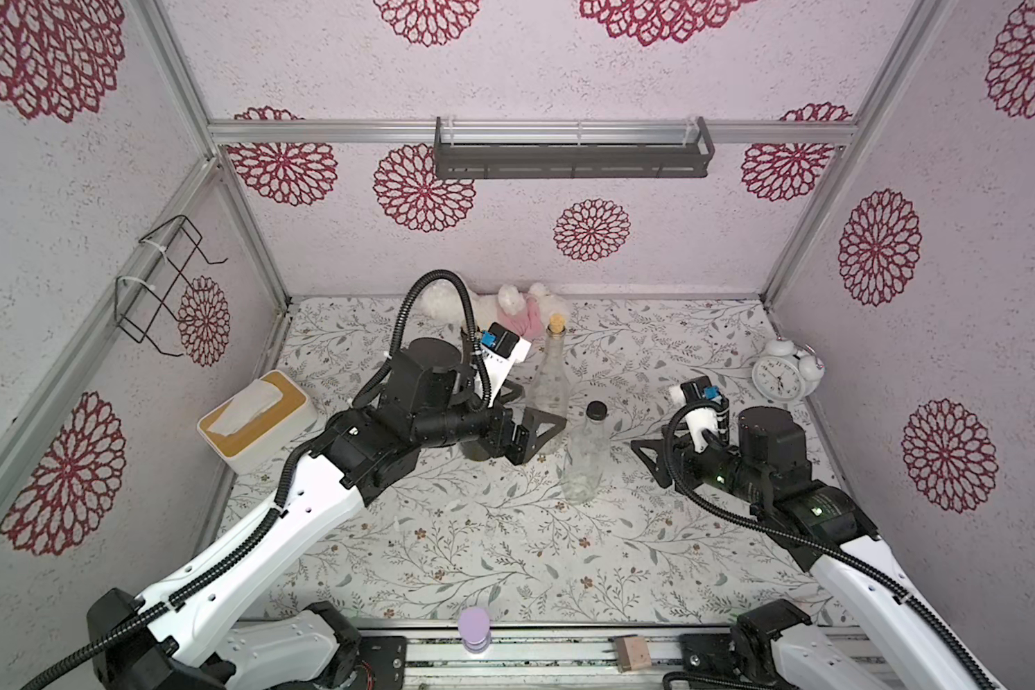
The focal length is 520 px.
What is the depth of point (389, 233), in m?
1.149
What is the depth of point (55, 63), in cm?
64.3
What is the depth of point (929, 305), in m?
0.823
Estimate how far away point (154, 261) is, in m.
0.782
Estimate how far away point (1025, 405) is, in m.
0.674
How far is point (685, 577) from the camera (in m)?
0.836
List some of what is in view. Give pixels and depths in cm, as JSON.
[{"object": "purple small cup", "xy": [475, 623], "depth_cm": 70.6}, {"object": "white tissue sheet", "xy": [253, 399], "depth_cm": 98.9}]
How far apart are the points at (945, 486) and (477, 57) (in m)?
1.007
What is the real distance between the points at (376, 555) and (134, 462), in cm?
39.6
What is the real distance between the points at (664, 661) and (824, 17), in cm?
103.1
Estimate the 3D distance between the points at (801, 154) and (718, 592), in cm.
82.3
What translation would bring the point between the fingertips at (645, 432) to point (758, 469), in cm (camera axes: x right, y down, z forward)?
7.8, 1.2, -18.3
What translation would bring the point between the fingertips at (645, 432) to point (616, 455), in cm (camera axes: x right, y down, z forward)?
0.4, 7.9, 20.9
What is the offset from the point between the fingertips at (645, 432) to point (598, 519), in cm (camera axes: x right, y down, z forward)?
-4.3, 17.5, 13.7
